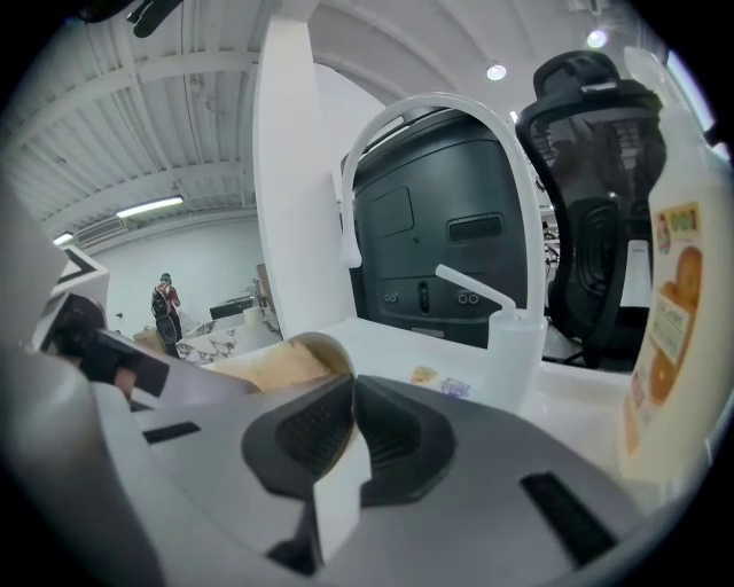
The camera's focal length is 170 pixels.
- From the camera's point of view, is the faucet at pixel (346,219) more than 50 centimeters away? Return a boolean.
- false
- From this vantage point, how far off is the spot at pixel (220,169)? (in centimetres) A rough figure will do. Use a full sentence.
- From the viewpoint of this photo, the spot at pixel (220,169) is 185 centimeters away.
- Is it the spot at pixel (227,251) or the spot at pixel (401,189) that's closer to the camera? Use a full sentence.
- Of the spot at pixel (401,189) and the spot at pixel (227,251), the one nearer the lens is the spot at pixel (401,189).
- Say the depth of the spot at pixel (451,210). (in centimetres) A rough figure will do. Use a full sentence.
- From the viewpoint of this photo, the spot at pixel (451,210) is 36 centimeters away.
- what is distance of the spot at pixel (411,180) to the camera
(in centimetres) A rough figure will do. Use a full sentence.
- The spot at pixel (411,180) lies at roughly 41 centimeters from the camera.
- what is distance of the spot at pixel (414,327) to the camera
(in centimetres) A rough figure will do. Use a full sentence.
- The spot at pixel (414,327) is at a depth of 49 centimeters.
